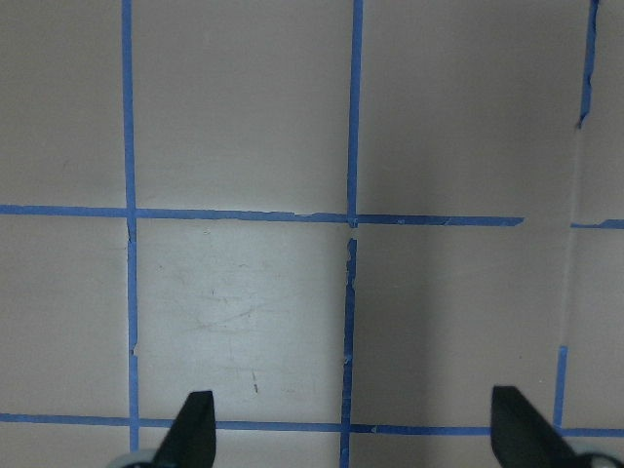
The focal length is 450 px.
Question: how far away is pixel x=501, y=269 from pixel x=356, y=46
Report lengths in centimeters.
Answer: about 28.8 cm

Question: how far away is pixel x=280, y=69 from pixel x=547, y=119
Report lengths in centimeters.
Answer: about 29.0 cm

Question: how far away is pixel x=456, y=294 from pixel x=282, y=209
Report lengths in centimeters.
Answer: about 21.5 cm

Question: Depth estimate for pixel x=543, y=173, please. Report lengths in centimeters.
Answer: about 48.9 cm

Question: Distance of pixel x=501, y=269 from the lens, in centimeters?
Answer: about 49.9 cm

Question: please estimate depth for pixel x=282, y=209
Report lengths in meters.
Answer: about 0.493 m

